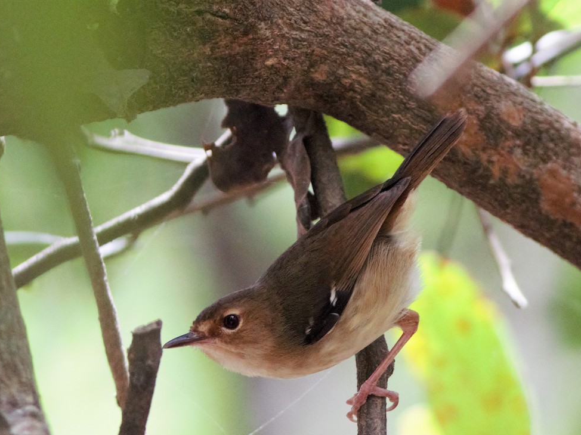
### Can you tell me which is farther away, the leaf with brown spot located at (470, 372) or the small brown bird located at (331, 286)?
It's the leaf with brown spot.

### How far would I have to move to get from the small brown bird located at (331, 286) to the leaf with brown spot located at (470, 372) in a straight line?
Around 8.1 cm, point to point.

